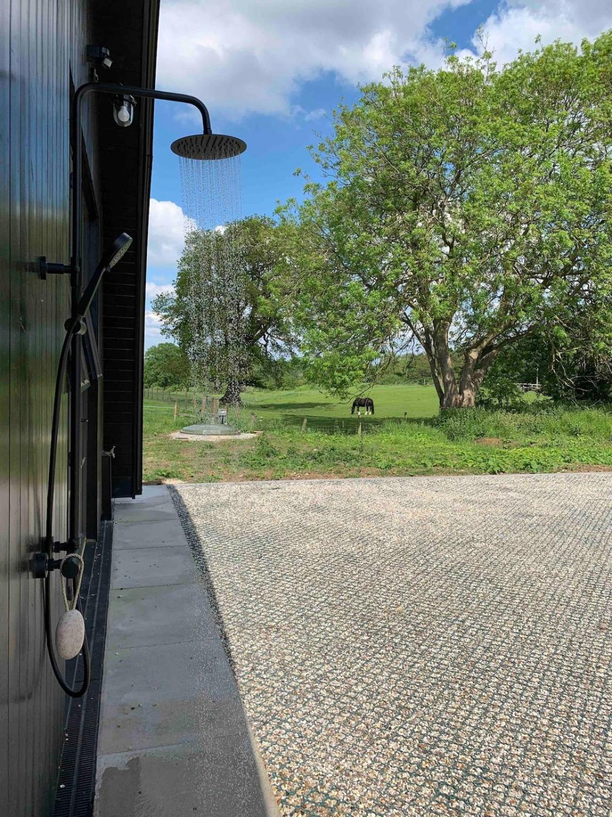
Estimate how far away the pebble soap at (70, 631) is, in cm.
157.0
